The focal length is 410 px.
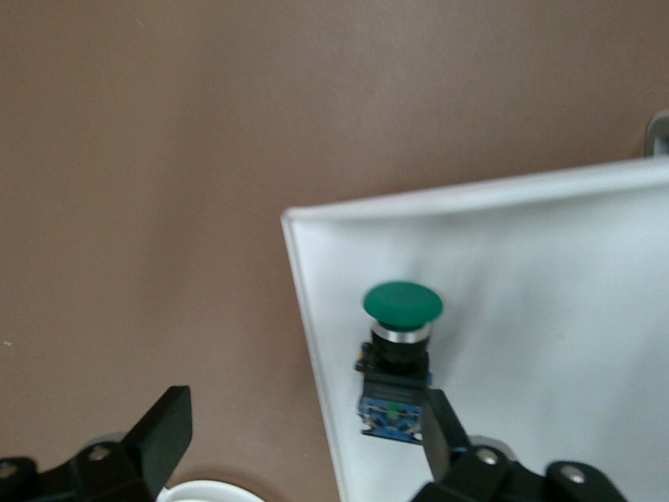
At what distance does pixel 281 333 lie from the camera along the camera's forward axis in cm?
32.1

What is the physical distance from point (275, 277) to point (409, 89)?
162 mm

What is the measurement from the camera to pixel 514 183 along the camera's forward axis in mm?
248

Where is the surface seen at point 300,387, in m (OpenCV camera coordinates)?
(-0.030, 0.111, 0.333)

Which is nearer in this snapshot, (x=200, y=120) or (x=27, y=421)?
(x=200, y=120)

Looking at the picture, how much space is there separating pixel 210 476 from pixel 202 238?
0.776 feet

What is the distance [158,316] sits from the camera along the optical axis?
342mm

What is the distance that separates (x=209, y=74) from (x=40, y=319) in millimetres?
281

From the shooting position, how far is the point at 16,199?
0.339 metres

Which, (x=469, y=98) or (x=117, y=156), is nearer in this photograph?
(x=469, y=98)

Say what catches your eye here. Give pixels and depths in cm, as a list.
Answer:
- button (402, 302): 20.2 cm

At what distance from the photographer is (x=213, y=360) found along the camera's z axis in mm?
343

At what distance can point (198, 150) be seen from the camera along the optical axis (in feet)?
0.958

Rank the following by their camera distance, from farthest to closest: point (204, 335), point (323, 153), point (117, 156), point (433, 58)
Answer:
point (204, 335) > point (117, 156) > point (323, 153) > point (433, 58)

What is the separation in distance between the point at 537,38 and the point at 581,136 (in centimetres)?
6.3

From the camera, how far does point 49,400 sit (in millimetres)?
400

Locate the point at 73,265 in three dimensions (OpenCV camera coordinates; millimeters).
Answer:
(-227, 11, 346)

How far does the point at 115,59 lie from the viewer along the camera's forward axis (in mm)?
286
